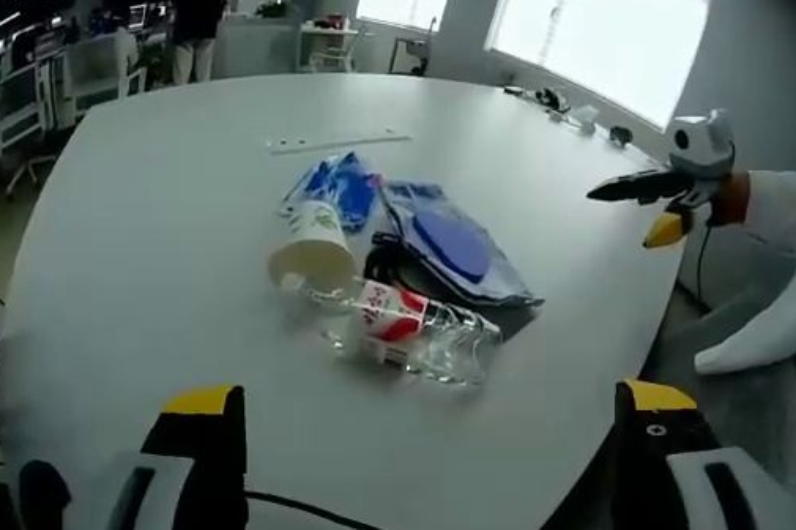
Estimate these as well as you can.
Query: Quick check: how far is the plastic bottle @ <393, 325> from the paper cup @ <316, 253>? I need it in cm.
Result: 8.8 cm
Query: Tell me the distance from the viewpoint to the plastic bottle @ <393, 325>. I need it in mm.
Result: 227 mm
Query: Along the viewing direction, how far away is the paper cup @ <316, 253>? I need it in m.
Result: 0.257 m
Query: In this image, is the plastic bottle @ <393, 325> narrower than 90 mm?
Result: Yes
